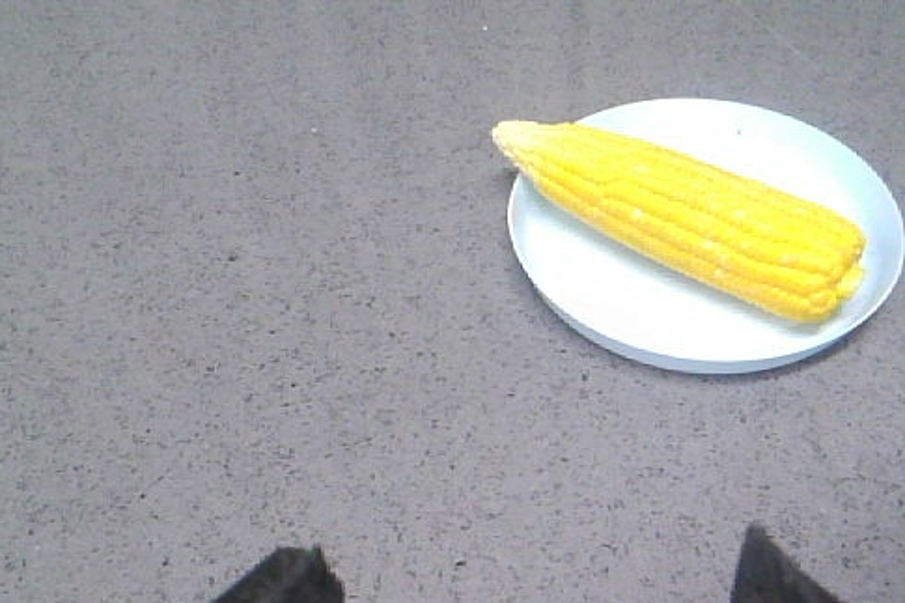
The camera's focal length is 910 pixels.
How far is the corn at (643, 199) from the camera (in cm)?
41.8
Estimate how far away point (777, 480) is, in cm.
36.1
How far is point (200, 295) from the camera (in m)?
0.42
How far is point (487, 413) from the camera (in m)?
0.38
